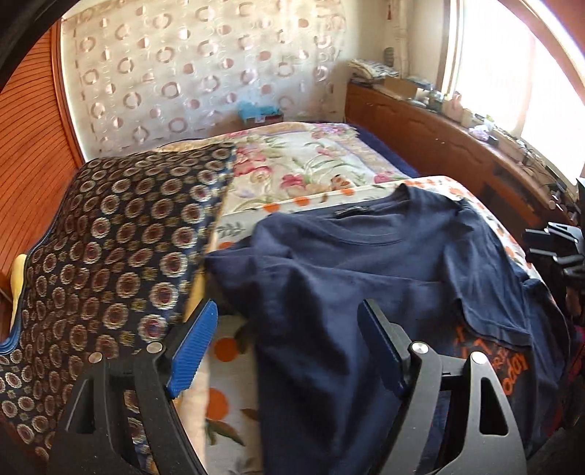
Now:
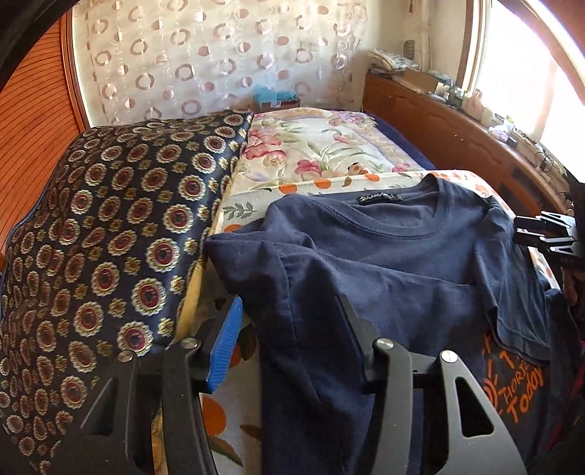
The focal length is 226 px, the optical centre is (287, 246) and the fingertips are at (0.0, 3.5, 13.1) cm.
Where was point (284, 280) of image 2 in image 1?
[269, 286]
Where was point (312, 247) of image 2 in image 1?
[293, 258]
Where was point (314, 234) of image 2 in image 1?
[295, 246]
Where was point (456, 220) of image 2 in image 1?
[427, 224]
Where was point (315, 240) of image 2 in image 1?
[296, 252]
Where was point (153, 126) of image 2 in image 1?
[152, 160]
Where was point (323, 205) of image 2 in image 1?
[302, 222]
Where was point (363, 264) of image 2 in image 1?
[338, 270]
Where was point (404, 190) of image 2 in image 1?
[378, 201]
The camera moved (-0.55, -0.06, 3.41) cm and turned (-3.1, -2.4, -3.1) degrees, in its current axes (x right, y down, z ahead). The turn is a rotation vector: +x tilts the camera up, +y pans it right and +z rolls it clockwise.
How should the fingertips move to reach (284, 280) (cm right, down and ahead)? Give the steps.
Match in image 1: (269, 286)
Lens distortion: small
With the camera's turn undone = (269, 286) rotated by (3.1, 2.4, 3.1) degrees = (277, 273)
Shift in x = 277 - 284 = -7 px, too small to triangulate
Estimated depth: about 12.6 cm
Right of the camera = (x - centre x) * depth / focal length = (284 - 287) * 12.6 / 226 = -0.2 cm
Down from the camera = (y - centre y) * depth / focal length = (280 - 246) * 12.6 / 226 = 1.9 cm
Offset = (right, down, depth) - fingertips = (-0.2, 1.9, 12.6) - (0.0, 3.5, 13.1) = (-0.2, -1.6, -0.5) cm
Would the fingertips close on that exact spot? maybe
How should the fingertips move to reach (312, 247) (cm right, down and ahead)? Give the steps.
Match in image 1: (293, 258)
Lens distortion: small
With the camera's turn undone = (293, 258) rotated by (3.1, 2.4, 3.1) degrees = (302, 246)
Shift in x = 302 - 312 = -10 px
Pixels from centre = 302 - 287 = 15 px
Depth = (focal length * move right - pixels from centre * move ahead) / shift = (226 * (-0.55) - 15 * 3.41) / (-10) = (-124.3 - 51.15) / (-10) = -175.45 / (-10) = 17.5 cm
Right of the camera = (x - centre x) * depth / focal length = (312 - 287) * 17.5 / 226 = 1.9 cm
Down from the camera = (y - centre y) * depth / focal length = (247 - 246) * 17.5 / 226 = 0.1 cm
Offset = (right, down, depth) - fingertips = (1.9, 0.1, 17.5) - (0.0, 3.5, 13.1) = (1.9, -3.4, 4.4) cm
Would the fingertips close on that exact spot? no
